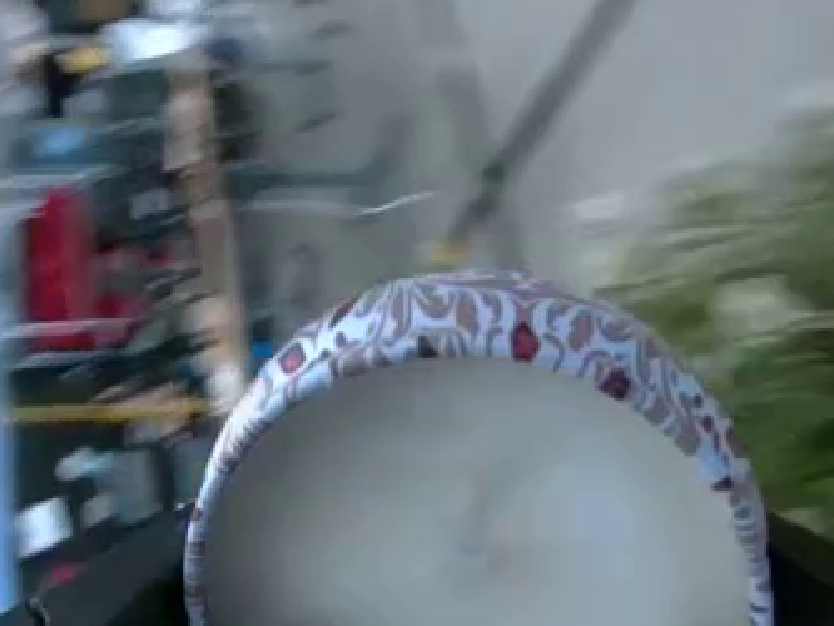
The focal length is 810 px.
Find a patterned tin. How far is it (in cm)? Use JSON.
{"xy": [474, 552], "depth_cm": 9.3}
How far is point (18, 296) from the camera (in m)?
3.011
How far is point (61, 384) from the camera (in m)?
3.012
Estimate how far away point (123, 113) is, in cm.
317.3
